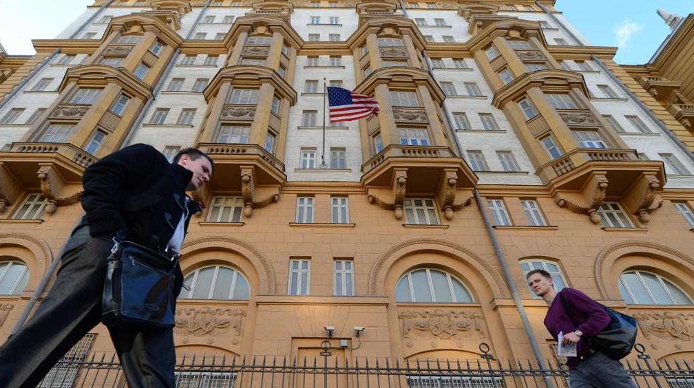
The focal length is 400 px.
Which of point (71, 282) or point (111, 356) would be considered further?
point (111, 356)

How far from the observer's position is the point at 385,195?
17378mm

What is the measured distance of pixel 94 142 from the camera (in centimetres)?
1864

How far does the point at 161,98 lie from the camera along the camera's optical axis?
23339mm

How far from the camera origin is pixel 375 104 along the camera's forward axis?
1853cm

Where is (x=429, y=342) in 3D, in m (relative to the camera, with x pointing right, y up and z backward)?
(2.73, -4.95, -13.34)

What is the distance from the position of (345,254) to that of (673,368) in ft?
36.0

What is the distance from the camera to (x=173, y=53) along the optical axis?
27.3 m

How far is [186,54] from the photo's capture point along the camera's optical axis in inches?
1097

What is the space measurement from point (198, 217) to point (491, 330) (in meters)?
11.7

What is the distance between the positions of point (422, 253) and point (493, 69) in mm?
16062

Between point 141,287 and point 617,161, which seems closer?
point 141,287

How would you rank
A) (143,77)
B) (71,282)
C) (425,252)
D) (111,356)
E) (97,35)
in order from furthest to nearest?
(97,35), (143,77), (425,252), (111,356), (71,282)

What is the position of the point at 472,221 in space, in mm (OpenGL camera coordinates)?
(5162, -1154, -16954)

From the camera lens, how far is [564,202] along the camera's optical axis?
17.7m

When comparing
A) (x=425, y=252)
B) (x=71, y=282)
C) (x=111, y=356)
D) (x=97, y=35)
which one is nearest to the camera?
(x=71, y=282)

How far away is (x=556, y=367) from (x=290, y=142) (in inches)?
576

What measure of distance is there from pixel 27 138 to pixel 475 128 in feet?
72.9

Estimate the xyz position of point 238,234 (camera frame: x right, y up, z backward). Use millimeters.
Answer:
(-4372, -1626, -15607)

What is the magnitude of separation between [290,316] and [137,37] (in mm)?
23450

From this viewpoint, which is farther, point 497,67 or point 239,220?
point 497,67

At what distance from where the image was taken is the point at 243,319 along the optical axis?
1344cm

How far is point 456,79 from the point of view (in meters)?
26.8
